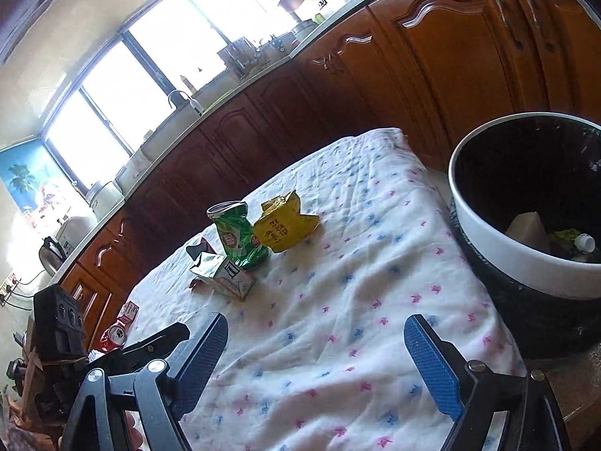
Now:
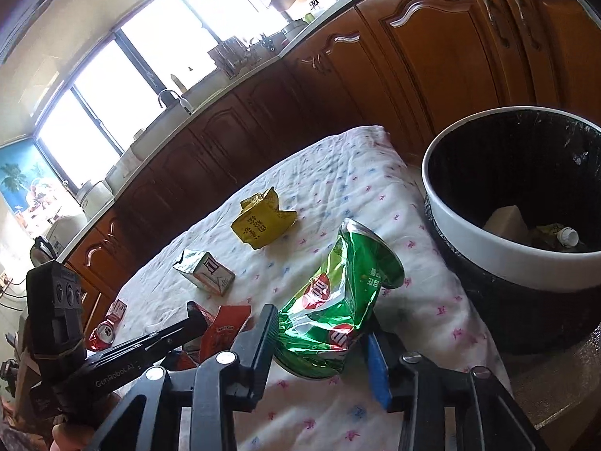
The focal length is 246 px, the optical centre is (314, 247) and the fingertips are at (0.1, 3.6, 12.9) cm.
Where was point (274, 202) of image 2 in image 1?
[296, 205]
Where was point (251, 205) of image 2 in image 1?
[273, 208]
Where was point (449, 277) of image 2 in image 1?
[477, 285]
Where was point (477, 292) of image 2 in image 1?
[502, 299]
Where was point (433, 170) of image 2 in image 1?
[458, 175]
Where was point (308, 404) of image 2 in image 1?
[338, 412]
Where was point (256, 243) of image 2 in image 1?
[278, 247]
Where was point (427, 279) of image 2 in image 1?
[456, 287]
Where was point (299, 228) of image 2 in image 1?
[322, 233]
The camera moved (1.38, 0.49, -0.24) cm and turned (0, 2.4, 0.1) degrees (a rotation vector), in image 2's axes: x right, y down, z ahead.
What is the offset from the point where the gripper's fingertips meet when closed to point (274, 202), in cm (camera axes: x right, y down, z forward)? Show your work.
Same point in image 1: (296, 205)
Lens distortion: small
With the camera's turn undone = (296, 205) rotated by (0, -2.4, -0.1) degrees = (286, 205)
Disparity in x = 286 − 274 = 12 px
Pixels from centre = 286 − 314 = -28 px
Depth = (focal length × move right − pixels from centre × move ahead) / disparity = (246 × 1.38 − (-28) × (-0.24)) / 12 = (339.48 − 6.72) / 12 = 332.76 / 12 = 27.7 cm
Right of the camera = (x − centre x) × depth / focal length = (274 − 314) × 27.7 / 246 = -4.5 cm
Down from the camera = (y − centre y) × depth / focal length = (202 − 247) × 27.7 / 246 = -5.1 cm
From the fingertips = (right, down, depth) − fingertips = (-4.5, -5.1, 27.7) − (0.1, 3.6, 12.9) = (-4.6, -8.7, 14.8) cm
Between the fingers? no
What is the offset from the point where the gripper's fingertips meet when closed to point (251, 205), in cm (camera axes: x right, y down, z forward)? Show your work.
Same point in image 1: (273, 208)
Lens distortion: too large to triangulate
Estimated depth ≈ 26.3 cm
Right of the camera ≈ -6.9 cm
Down from the camera ≈ -4.6 cm
From the fingertips = (right, down, depth) − fingertips = (-6.9, -4.6, 26.3) − (0.1, 3.6, 12.9) = (-7.0, -8.2, 13.4) cm
Between the fingers? no
